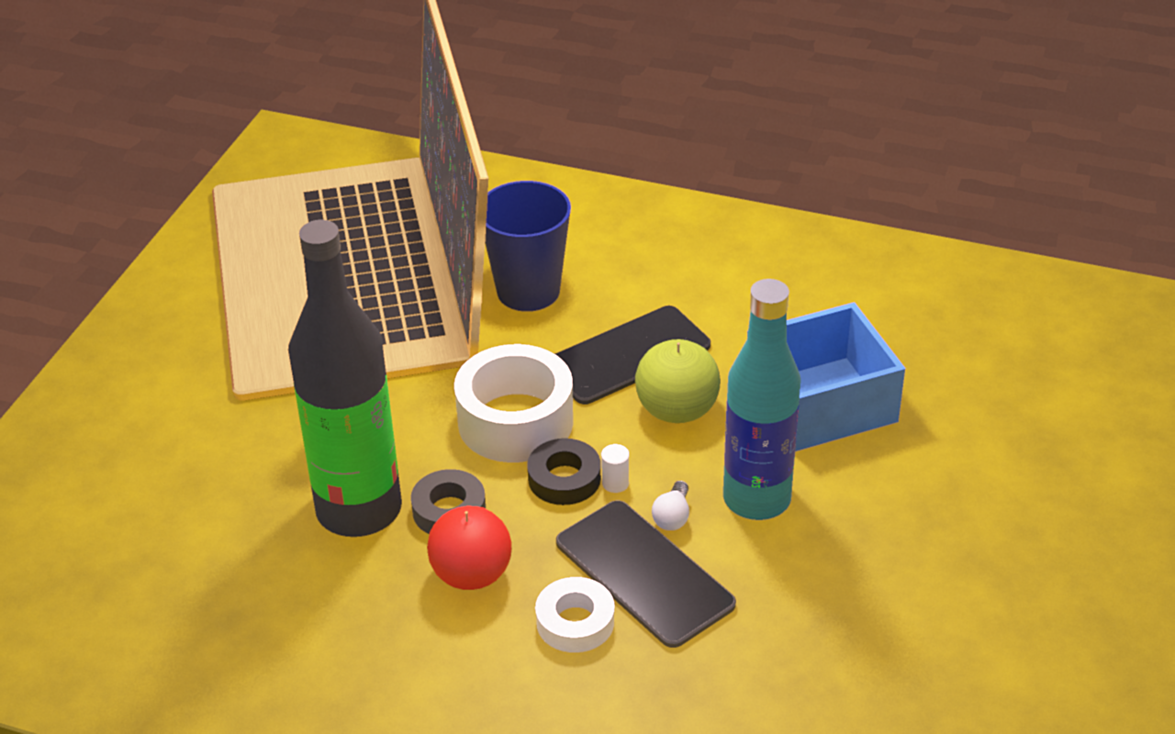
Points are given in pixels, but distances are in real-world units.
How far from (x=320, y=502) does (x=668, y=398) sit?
12.56 inches

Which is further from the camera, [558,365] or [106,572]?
[558,365]

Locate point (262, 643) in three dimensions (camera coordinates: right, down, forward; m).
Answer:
(-0.264, 0.225, 1.485)

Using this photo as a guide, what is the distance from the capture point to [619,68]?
11.663ft

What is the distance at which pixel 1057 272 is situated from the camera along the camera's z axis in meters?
1.822

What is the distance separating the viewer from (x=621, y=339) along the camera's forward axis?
1746 mm

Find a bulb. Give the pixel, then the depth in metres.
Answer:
(672, 507), 1.550 metres

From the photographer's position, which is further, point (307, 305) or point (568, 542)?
point (568, 542)

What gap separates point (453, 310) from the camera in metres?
1.777

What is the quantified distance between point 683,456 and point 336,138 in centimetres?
62.5

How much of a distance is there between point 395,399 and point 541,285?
0.609 ft

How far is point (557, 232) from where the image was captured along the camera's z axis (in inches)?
68.10

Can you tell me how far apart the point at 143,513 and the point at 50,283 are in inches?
62.99

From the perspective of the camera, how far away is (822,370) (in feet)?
5.630

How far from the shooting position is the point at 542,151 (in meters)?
3.349

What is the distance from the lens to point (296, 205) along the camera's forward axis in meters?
1.909

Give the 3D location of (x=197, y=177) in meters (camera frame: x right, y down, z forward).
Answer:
(-0.705, -0.343, 3.309)

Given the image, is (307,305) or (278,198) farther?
(278,198)
